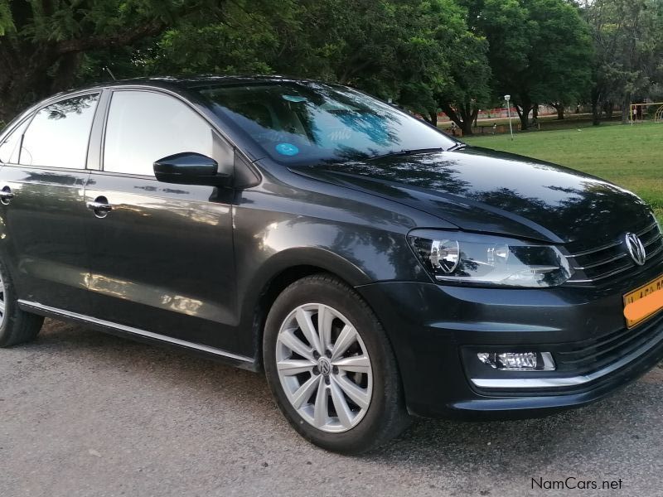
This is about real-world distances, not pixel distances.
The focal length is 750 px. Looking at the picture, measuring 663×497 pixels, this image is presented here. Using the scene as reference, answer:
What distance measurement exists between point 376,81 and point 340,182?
35.2 metres

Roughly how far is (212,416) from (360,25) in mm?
26852

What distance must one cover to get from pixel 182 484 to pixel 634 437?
200 centimetres

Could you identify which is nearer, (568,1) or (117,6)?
(117,6)

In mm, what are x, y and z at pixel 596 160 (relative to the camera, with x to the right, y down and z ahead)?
(6243, -2081, 17578)

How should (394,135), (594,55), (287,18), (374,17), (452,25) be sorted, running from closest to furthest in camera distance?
(394,135) → (287,18) → (374,17) → (452,25) → (594,55)

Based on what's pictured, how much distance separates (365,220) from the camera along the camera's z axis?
317 cm

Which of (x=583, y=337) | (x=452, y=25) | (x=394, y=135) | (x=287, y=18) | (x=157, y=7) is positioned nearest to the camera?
(x=583, y=337)

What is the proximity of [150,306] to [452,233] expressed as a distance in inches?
72.2

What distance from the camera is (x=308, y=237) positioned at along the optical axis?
3295 millimetres

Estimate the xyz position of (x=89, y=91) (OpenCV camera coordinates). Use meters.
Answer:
(-1.54, -1.00, 4.75)

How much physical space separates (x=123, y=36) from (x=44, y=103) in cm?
361

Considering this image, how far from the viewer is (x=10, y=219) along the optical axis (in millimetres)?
4902

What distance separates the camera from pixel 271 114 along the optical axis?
4.06m

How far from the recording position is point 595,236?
3.14m

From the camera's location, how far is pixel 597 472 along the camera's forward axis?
304cm

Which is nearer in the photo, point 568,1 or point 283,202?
point 283,202

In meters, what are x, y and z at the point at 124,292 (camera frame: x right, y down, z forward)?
(-1.16, 0.25, 4.18)

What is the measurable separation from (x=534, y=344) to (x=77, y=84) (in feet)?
33.8

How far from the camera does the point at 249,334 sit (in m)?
3.62

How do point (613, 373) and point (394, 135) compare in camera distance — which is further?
point (394, 135)

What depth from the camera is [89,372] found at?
15.5ft

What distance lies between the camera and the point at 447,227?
302 centimetres
